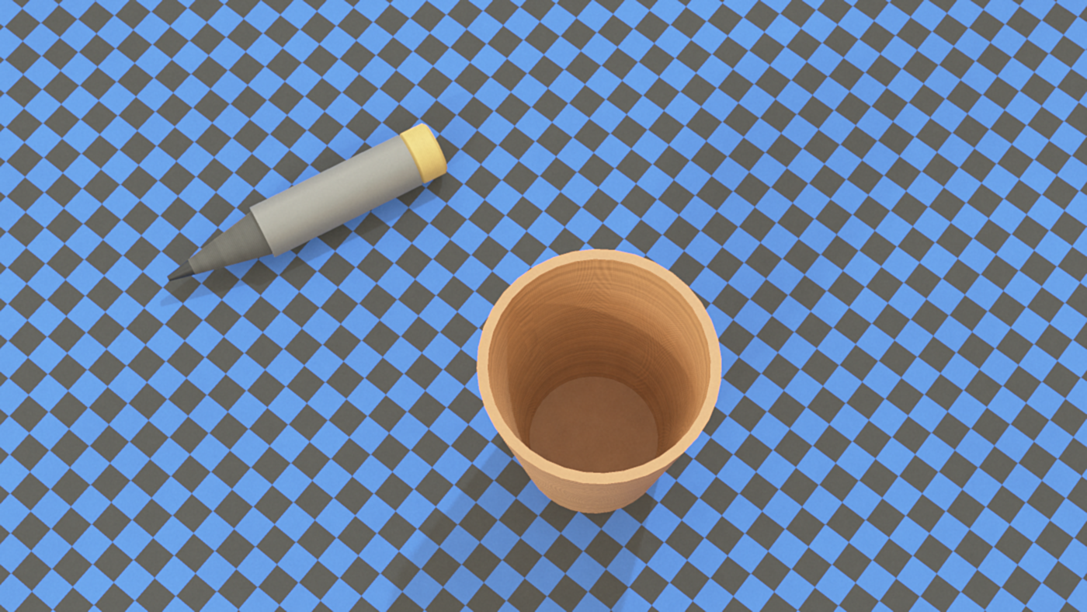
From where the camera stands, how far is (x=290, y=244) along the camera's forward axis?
58.5cm

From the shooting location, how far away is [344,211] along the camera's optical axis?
586 millimetres

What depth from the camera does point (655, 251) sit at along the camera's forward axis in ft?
1.953

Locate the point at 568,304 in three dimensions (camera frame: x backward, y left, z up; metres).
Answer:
(-0.523, -0.008, 0.001)

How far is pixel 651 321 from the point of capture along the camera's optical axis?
0.525 m

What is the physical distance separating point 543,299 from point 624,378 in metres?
0.070

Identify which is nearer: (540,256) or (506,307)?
(506,307)

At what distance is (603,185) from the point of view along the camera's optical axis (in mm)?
603

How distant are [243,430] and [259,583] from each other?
5.1 cm

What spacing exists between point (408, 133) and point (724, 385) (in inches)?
5.35

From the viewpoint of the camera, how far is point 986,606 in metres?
0.556

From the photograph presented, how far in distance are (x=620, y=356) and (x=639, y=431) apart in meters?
0.029

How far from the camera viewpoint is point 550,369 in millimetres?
560

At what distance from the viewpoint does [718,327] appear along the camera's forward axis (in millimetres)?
586

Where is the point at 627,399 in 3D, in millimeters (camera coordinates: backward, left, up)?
(-575, -28, -31)

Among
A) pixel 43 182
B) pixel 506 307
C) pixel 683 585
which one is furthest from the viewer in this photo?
pixel 43 182

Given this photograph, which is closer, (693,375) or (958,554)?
(693,375)

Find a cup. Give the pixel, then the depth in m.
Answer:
[598,375], 0.576 m
